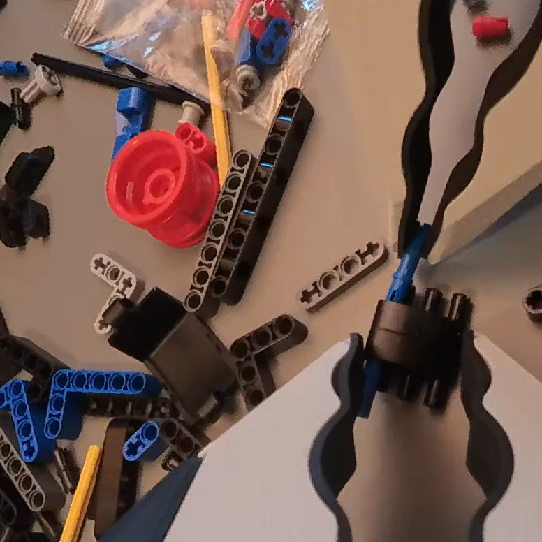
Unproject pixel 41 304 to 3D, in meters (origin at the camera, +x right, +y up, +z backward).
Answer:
(-0.081, -0.016, -0.238)

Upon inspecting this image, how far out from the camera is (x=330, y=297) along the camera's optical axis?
6.81 inches

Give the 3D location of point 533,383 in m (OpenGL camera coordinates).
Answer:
(0.051, -0.021, -0.101)

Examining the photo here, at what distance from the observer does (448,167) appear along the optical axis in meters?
0.17

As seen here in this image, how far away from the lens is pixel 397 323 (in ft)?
0.46

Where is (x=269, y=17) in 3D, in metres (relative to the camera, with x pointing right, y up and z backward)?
(0.004, 0.080, -0.217)

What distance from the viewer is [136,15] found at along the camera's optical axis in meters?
0.24

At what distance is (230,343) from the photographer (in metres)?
0.19

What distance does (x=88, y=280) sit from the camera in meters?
0.23

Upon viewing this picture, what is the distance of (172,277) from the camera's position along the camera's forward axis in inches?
8.27

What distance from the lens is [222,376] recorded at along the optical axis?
18.1cm

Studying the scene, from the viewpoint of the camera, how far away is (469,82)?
0.578 feet
